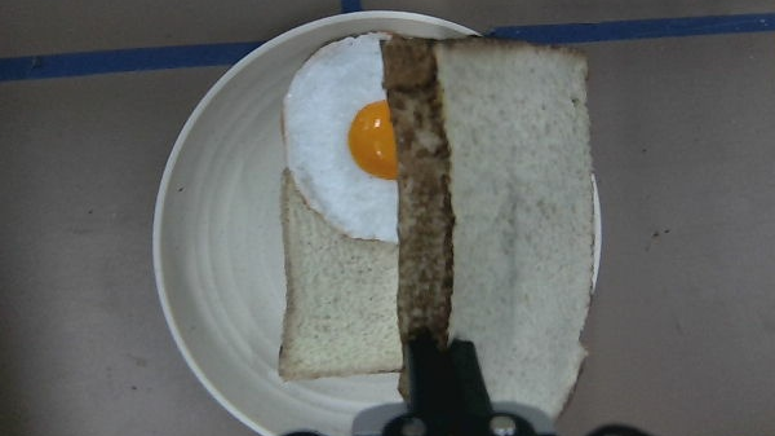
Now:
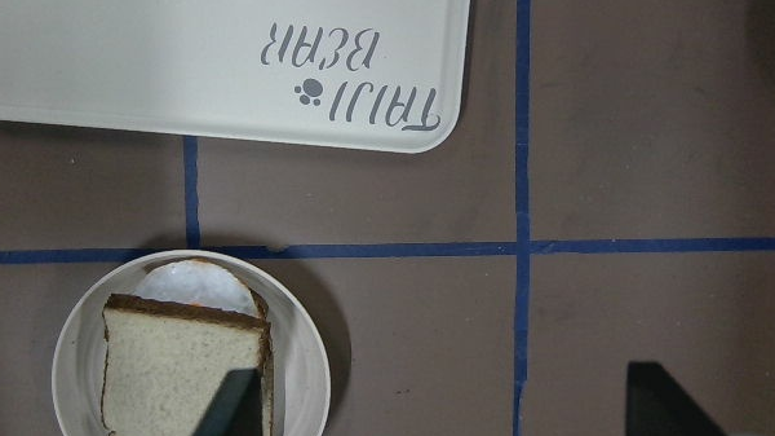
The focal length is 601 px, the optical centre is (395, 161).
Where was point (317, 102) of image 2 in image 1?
out of view
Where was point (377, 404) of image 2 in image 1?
[628, 254]
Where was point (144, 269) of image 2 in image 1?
[296, 57]
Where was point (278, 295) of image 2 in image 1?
hidden
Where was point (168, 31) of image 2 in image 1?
out of view
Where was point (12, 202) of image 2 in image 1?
out of view
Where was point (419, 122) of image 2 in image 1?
out of view
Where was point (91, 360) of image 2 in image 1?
[203, 226]
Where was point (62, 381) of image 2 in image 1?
[165, 257]
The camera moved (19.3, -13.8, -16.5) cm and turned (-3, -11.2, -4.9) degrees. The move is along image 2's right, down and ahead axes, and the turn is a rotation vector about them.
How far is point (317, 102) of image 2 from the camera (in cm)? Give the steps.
Same point in image 1: out of view, so can't triangulate
Depth by eye: about 43.7 cm
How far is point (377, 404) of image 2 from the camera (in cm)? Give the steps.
Same point in image 1: (628, 254)
Lens distortion: small
Corrected for the turn = (628, 254) rotated by (3, 11.2, 4.9) degrees = (765, 256)
Disparity in x = 765 - 377 = 388 px
Pixels from centre = 765 - 395 = 370 px
Depth = (focal length * move right - pixels from centre * move ahead) / disparity = (601 * 19.3 - 370 * (-16.5)) / 388 = (11599.3 - (-6105)) / 388 = 17704.3 / 388 = 45.6 cm
